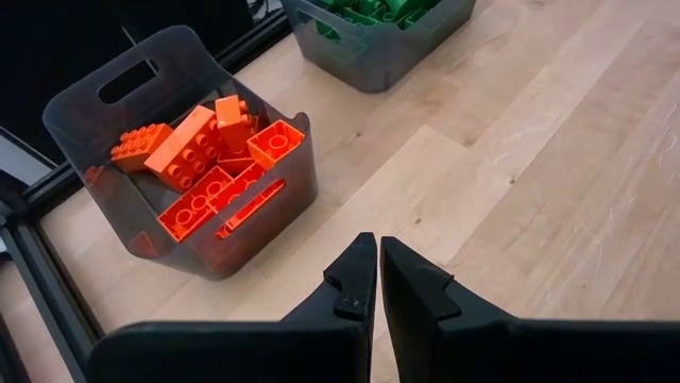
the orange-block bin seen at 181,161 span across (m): 0.04
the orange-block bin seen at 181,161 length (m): 0.06
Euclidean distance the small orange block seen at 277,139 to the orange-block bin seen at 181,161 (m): 0.08
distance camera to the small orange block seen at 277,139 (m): 0.25
